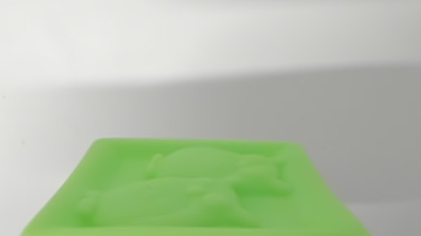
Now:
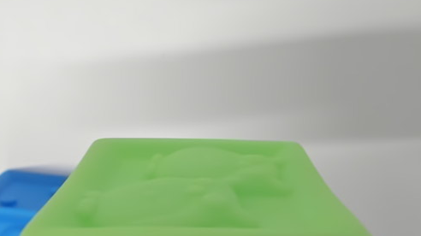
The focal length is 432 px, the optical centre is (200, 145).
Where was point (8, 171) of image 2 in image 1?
out of view
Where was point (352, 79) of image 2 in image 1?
hidden
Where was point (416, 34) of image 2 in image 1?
[354, 139]
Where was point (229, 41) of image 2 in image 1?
[110, 133]
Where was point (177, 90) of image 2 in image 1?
[41, 189]
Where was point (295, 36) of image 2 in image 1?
[197, 132]
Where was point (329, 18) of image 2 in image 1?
[241, 112]
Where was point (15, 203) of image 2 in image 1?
out of view
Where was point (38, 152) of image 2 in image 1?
out of view
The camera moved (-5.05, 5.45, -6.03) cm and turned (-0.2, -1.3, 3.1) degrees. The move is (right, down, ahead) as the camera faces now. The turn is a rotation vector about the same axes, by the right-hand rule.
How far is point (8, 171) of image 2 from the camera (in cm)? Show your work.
In image 1: out of view, so can't triangulate
Depth ≈ 26.7 cm
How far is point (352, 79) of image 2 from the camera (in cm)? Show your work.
In image 1: hidden, so can't triangulate
Depth ≈ 24.7 cm
